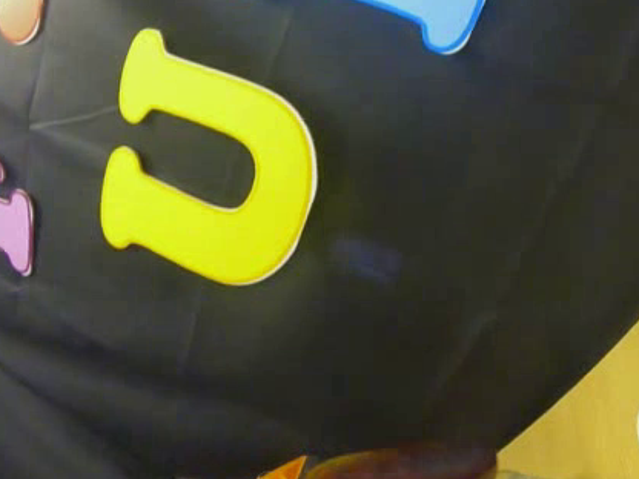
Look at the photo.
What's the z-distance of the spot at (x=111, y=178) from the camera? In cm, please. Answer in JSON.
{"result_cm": 63.4}

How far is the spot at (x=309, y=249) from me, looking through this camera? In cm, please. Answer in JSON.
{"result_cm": 60.2}

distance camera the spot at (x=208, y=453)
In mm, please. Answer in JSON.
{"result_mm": 765}

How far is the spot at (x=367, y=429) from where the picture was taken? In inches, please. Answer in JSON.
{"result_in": 27.2}

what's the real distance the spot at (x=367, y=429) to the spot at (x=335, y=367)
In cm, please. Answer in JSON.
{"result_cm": 13.5}

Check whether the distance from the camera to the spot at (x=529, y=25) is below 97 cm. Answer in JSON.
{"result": true}

